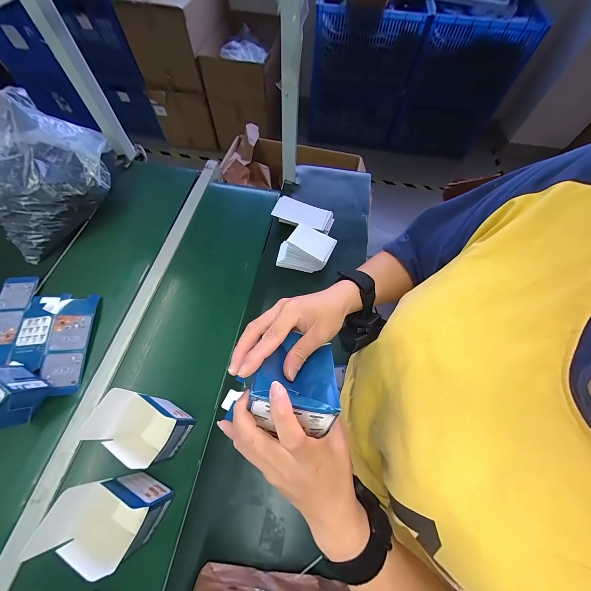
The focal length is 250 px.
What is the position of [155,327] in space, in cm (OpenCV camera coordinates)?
(-34.4, 7.8, 61.7)

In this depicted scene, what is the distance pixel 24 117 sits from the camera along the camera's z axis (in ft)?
2.078

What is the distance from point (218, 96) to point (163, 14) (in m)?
0.380

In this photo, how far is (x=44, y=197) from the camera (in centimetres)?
62.1

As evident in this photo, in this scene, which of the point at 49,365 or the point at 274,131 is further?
the point at 274,131

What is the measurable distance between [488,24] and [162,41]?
1.613 metres

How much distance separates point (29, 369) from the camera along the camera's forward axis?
1.760 ft

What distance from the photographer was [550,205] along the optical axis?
18.5 centimetres

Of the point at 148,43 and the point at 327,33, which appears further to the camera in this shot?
the point at 327,33

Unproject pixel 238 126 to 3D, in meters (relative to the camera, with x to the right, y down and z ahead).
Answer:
(-0.361, -1.079, 1.606)

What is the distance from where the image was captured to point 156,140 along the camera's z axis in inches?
68.78

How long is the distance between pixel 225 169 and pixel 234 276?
2.101 ft

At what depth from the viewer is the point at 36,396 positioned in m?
0.503

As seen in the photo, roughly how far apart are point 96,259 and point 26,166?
0.301 m

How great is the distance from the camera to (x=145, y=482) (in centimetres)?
45.2

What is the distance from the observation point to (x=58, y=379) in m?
0.544

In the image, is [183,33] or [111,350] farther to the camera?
[183,33]

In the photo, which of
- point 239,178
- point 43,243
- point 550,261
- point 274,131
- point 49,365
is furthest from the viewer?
point 274,131

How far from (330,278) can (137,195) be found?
721 mm

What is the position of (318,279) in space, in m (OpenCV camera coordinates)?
(0.062, -0.043, 0.680)

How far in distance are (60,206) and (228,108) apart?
4.157 feet

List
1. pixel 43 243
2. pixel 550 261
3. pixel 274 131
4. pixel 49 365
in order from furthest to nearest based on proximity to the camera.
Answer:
pixel 274 131
pixel 43 243
pixel 49 365
pixel 550 261

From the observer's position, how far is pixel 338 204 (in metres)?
0.794
